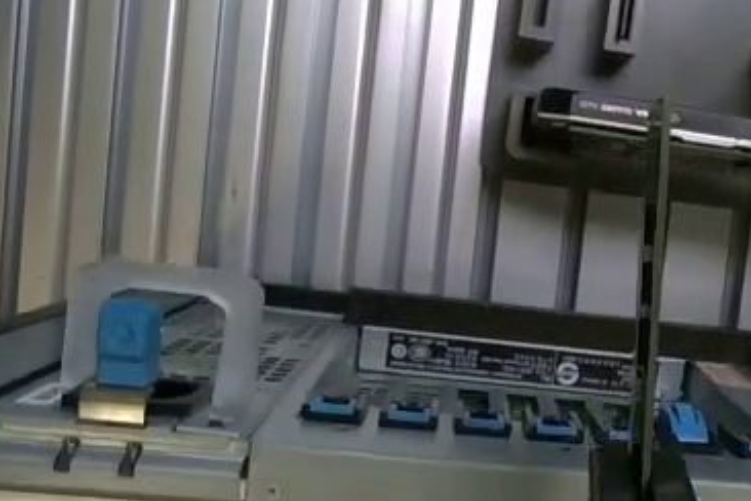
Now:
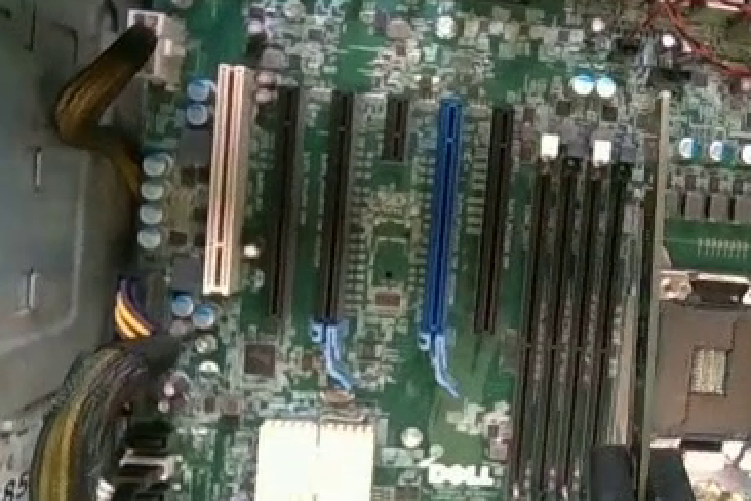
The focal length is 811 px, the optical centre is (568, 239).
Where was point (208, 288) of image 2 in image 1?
out of view
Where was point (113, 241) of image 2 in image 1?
out of view
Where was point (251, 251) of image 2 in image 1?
out of view
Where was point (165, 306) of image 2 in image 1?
out of view
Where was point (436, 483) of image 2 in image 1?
out of view
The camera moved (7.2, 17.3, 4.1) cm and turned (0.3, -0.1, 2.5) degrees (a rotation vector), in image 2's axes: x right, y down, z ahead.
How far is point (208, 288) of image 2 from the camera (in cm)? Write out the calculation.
Match in image 1: out of view, so can't triangulate
Depth ≈ 30.2 cm
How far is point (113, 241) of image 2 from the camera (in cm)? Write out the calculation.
Match in image 1: out of view, so can't triangulate
Depth ≈ 30.9 cm
